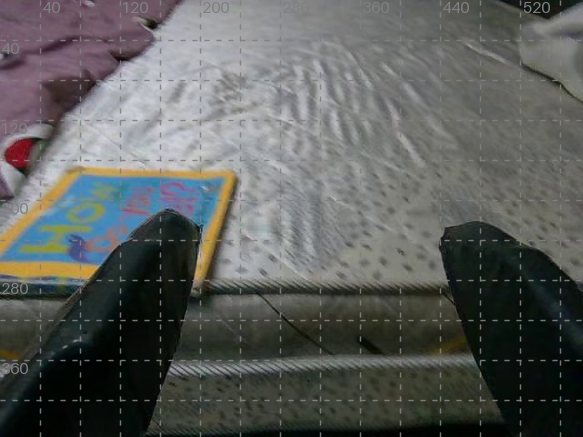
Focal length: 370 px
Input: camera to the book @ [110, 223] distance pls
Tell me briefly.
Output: The distance from the camera to the book @ [110, 223] is 13.3 inches.
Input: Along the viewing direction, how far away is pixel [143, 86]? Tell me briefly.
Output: In this image, the depth of pixel [143, 86] is roughly 24.3 inches.
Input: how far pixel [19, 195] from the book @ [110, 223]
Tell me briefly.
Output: Pixel [19, 195] and the book @ [110, 223] are 5.3 inches apart.
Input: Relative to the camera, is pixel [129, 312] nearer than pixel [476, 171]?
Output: Yes
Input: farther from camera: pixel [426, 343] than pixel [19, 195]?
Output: No
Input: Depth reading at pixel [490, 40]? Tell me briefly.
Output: The distance between the lens and pixel [490, 40] is 36.3 inches.
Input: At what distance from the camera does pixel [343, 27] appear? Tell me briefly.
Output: From where the picture was taken, pixel [343, 27] is about 38.2 inches away.
